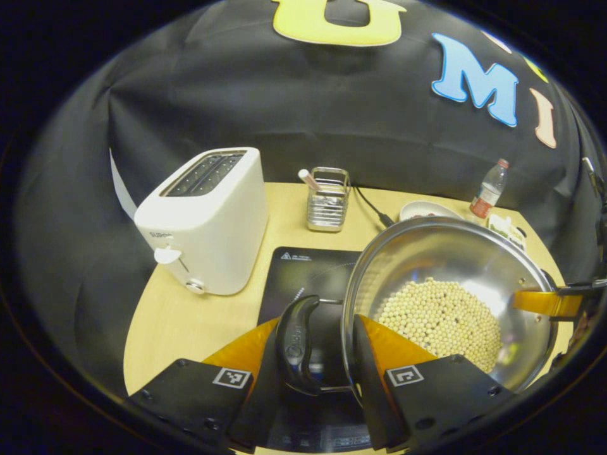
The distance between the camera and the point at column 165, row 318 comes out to 253 millimetres.
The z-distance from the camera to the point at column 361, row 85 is 341 millimetres.
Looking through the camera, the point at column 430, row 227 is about 204 millimetres away.
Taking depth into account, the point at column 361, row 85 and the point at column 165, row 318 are 664 millimetres apart.
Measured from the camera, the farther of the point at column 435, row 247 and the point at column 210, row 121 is the point at column 210, row 121.
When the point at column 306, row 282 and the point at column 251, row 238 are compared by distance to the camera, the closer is the point at column 306, row 282.
